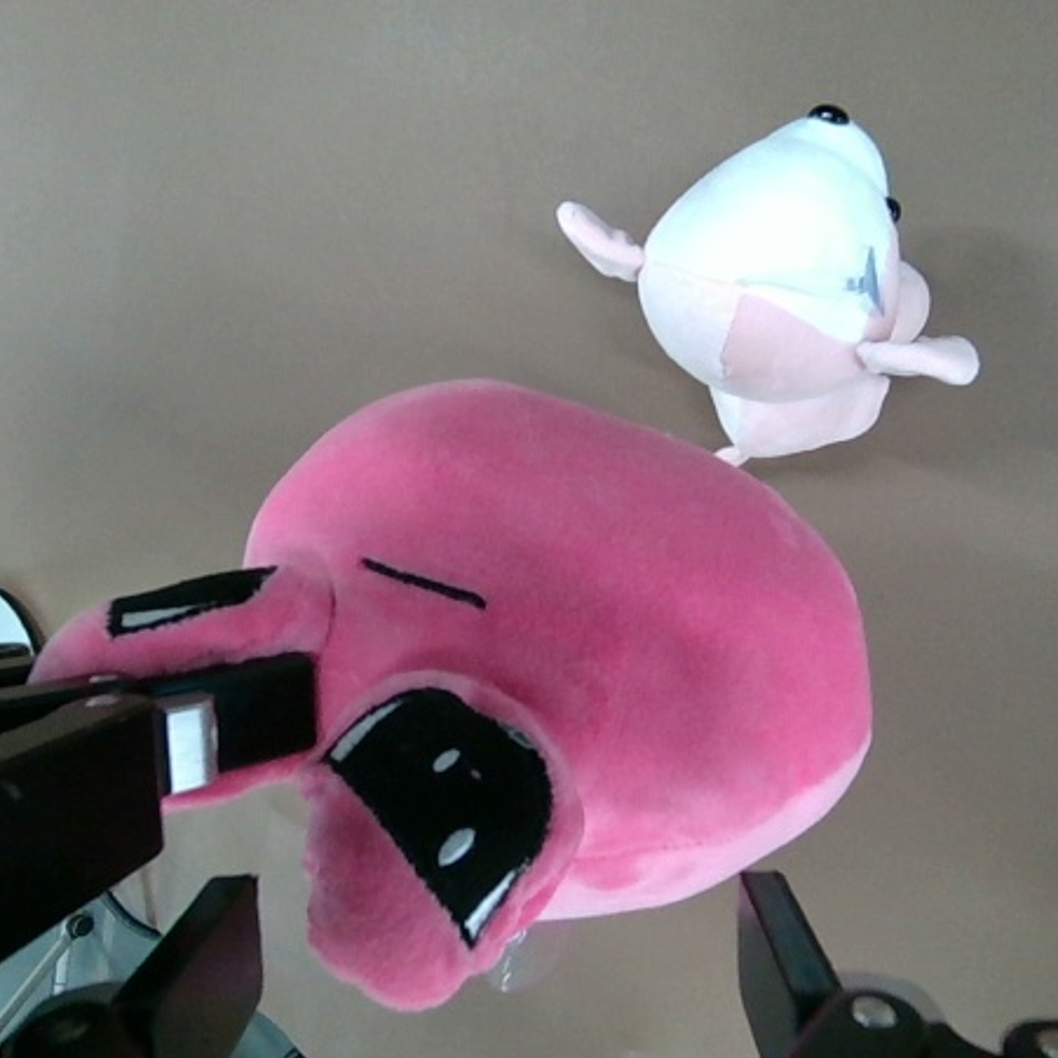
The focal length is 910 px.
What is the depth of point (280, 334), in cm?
66.0
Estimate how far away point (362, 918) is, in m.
0.132
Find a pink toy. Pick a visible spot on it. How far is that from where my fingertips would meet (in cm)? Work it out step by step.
Where the fingertips would meet: pixel (499, 897), depth: about 16.4 cm
Pink toy: pixel (587, 646), depth: about 17.5 cm
Forward = object depth - fingertip depth = 17.5 - 16.4 = 1.1 cm
Right of the fingertips: about 1.6 cm
Down from the fingertips: about -4.4 cm
Straight-line distance = sqrt(forward^2 + right^2 + down^2) = sqrt(1.1^2 + 1.6^2 + (-4.4)^2) = 4.8 cm
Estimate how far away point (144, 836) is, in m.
0.136
